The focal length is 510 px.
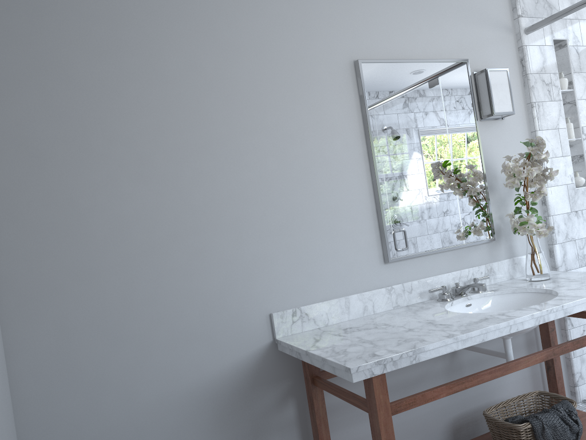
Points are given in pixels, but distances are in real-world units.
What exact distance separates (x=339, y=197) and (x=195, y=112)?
751mm

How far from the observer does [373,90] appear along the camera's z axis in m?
2.44

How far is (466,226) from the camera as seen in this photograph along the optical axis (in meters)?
2.62

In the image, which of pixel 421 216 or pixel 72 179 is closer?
pixel 72 179

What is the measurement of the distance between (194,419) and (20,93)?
1.40 m

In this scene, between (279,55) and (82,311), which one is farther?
(279,55)

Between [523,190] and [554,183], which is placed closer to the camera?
[523,190]

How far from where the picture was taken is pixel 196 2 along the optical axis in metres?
2.13

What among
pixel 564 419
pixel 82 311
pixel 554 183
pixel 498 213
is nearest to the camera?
pixel 82 311

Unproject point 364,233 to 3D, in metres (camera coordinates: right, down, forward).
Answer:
(0.34, 0.06, 2.40)

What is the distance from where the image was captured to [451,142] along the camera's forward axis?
2.61 m

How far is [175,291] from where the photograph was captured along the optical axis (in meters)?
2.02

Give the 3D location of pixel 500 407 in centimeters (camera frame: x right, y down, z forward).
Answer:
(98, 89, 240)

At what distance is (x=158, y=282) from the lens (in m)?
2.00

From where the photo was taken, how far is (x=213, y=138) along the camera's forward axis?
2.13 meters

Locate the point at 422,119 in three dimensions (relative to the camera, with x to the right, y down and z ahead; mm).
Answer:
(648, -504, 2547)

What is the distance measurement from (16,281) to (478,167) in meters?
2.20

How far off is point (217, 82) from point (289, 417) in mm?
1466

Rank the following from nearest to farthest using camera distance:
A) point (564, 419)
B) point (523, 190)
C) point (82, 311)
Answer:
point (82, 311) → point (564, 419) → point (523, 190)

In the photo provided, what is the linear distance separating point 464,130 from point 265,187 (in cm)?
116

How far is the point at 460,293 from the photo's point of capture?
247 centimetres

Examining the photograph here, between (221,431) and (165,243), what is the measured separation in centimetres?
80

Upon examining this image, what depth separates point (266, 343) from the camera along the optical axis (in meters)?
2.16
